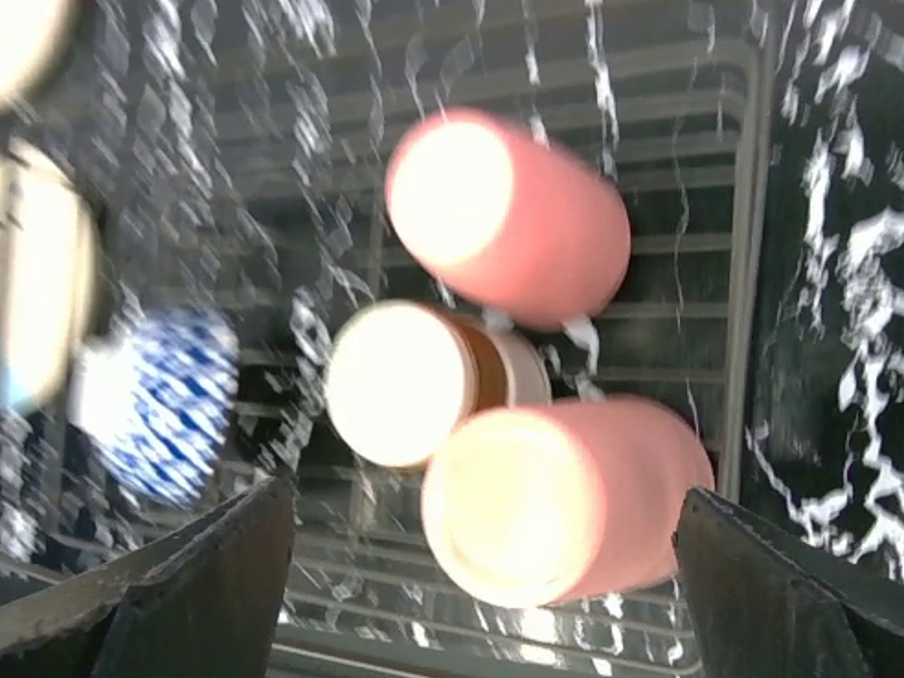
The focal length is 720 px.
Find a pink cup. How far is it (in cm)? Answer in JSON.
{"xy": [502, 214], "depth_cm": 25.0}
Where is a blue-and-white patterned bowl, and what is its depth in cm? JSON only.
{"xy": [151, 392], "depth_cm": 36.0}
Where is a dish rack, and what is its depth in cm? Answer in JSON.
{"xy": [649, 76], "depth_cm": 36.2}
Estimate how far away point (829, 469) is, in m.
0.319
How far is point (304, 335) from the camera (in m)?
0.449
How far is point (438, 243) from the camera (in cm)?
25.9
